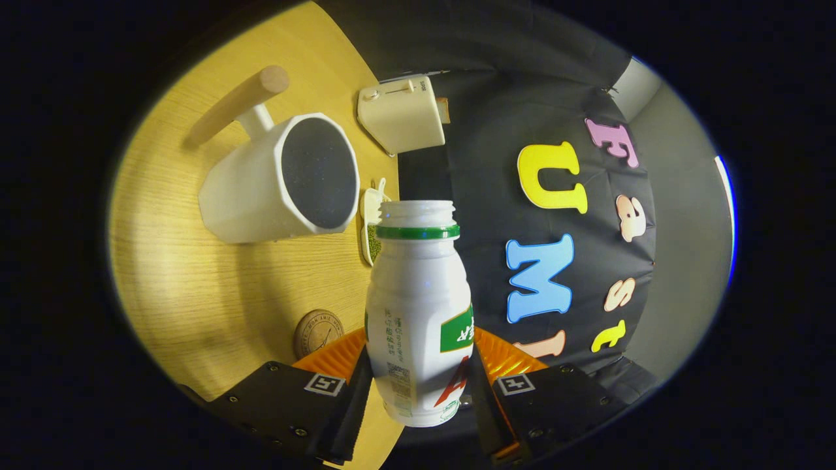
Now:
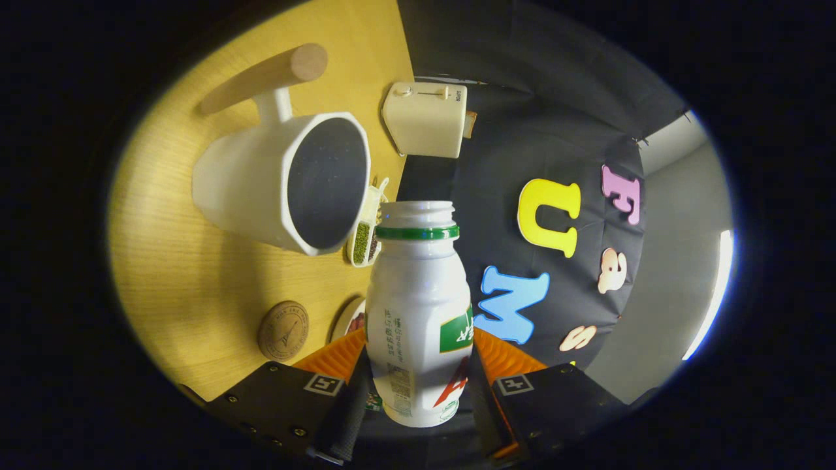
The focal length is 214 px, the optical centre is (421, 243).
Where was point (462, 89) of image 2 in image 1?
[424, 78]
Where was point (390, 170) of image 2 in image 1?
[384, 171]
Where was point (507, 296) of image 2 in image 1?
[536, 267]
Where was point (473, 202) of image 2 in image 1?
[474, 183]
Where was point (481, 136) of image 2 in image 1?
[460, 119]
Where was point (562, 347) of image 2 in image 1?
[606, 307]
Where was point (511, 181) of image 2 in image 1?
[504, 153]
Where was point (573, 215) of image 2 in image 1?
[575, 171]
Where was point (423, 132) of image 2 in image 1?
[403, 127]
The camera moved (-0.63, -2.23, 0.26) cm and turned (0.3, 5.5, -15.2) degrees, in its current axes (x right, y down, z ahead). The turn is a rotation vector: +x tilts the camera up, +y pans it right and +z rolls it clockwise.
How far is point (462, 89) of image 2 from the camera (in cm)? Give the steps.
Match in image 1: (424, 78)
Lens distortion: too large to triangulate
Depth by eye ≈ 27.4 cm
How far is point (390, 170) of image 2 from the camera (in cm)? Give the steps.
Match in image 1: (384, 171)
Lens distortion: too large to triangulate
Depth by eye ≈ 47.2 cm
